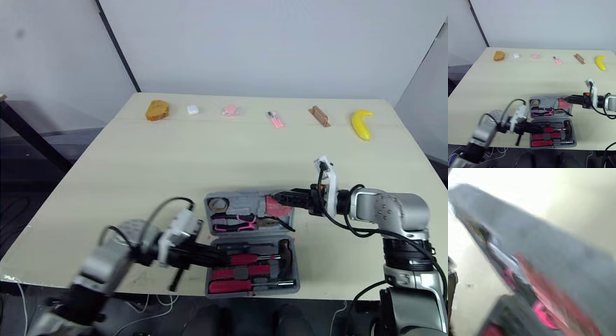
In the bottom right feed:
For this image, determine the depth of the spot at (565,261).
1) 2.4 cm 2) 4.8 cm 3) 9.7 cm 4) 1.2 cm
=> 3)
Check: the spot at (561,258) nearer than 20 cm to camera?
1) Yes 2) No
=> 1)
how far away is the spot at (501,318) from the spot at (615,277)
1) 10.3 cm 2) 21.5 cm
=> 2)
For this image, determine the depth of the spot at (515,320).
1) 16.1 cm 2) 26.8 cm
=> 2)
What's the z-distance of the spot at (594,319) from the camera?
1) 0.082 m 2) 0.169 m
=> 1)
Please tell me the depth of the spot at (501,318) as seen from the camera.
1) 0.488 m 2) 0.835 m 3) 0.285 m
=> 3)
